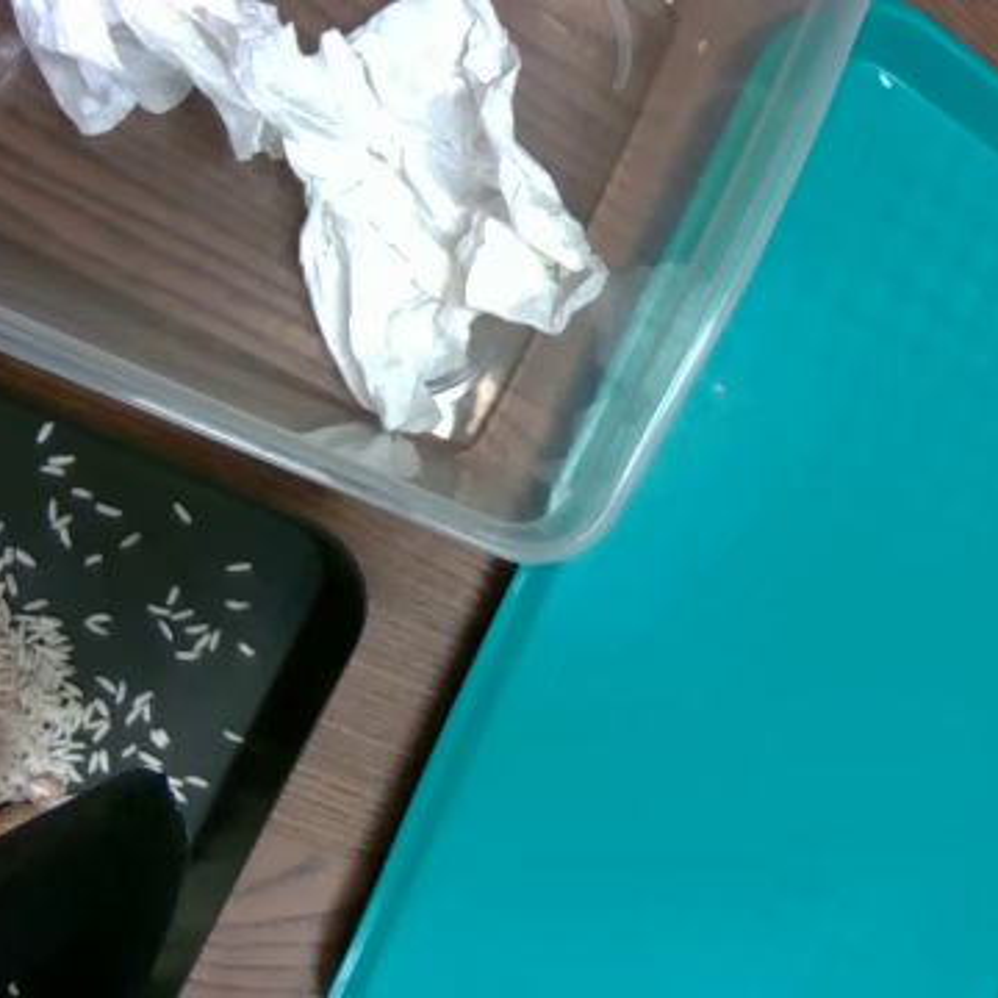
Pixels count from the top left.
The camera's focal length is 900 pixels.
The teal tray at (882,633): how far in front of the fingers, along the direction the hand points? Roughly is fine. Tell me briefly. About 22 centimeters along the axis.
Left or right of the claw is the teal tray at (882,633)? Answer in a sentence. The answer is right.
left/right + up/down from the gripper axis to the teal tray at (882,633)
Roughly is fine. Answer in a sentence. Go 10 centimeters right and 13 centimeters down.
